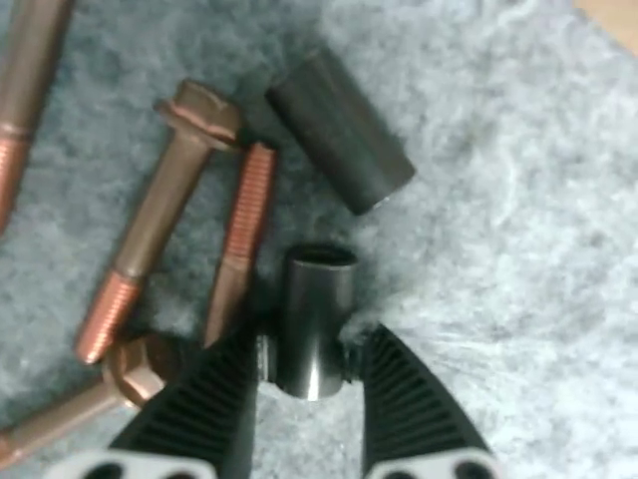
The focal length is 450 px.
Measure longest side of the dark sleeve. Measure in meters.
Answer: 0.04 metres
